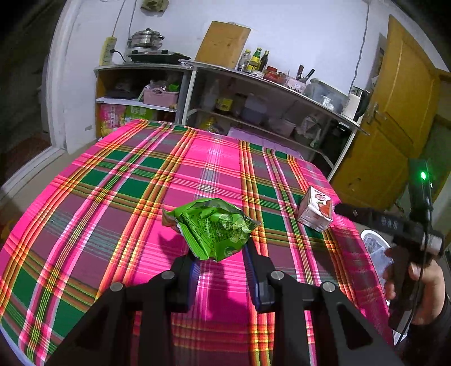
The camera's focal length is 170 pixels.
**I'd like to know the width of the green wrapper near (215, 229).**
Just about 0.046 meters.

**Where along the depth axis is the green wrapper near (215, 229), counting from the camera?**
Roughly 0.103 meters from the viewpoint.

